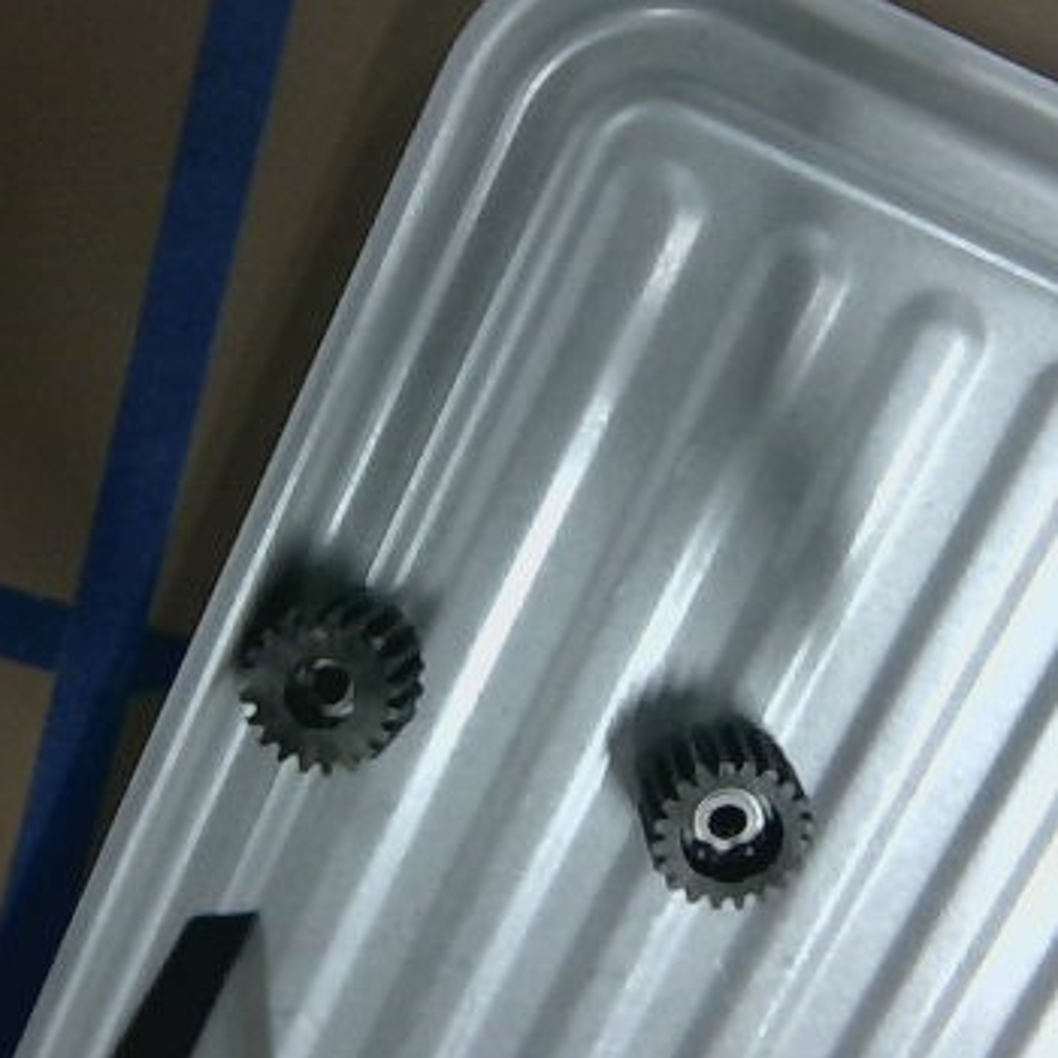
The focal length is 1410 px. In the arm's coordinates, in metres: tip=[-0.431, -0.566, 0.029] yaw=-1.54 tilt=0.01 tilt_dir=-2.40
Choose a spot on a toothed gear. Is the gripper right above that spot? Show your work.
Toothed gear: at (327, 690)
Spot straight below the gripper: (672, 871)
Gap right in the image: about -0.043 m
Gap up in the image: about 0.023 m
Image right, in the arm's axes = (cos(yaw), sin(yaw)) = (cos(-1.54), sin(-1.54)) = (0.031, -1.000)
Image up, in the arm's axes = (-sin(yaw), cos(yaw)) = (1.000, 0.031)
Move = gap right * image right + gap up * image up = -0.043 * (0.031, -1.000) + 0.023 * (1.000, 0.031) = (0.022, 0.044) m
Goal = tip + move = (-0.431, -0.566) + (0.022, 0.044) = (-0.409, -0.522) m
Distance to move = sqrt(0.022^2 + 0.044^2) = 0.049 m
Lined up (within 0.02 m)? 0.049 >= 0.02, so no
